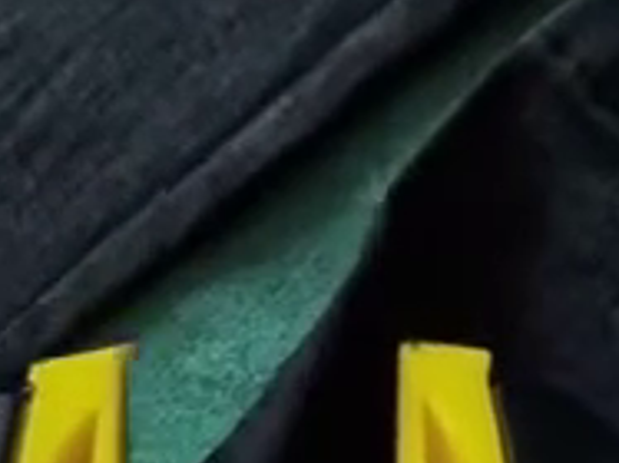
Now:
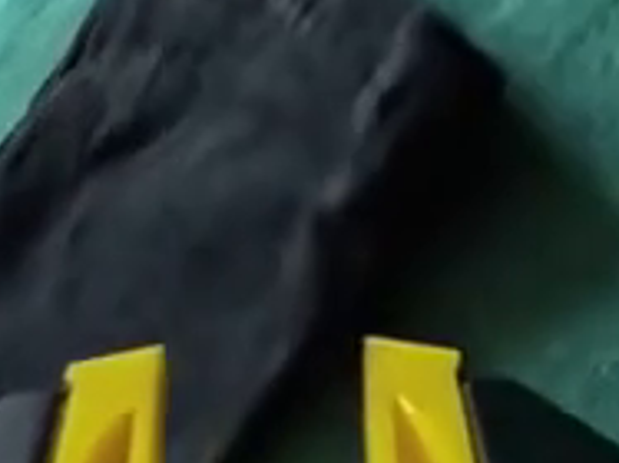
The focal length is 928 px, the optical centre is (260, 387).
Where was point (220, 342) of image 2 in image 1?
[388, 40]
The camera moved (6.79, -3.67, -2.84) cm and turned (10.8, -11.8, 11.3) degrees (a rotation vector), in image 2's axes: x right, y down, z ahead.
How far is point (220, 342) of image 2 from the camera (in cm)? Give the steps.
In image 1: (388, 40)
Lens distortion: too large to triangulate
Estimated depth: about 23.1 cm
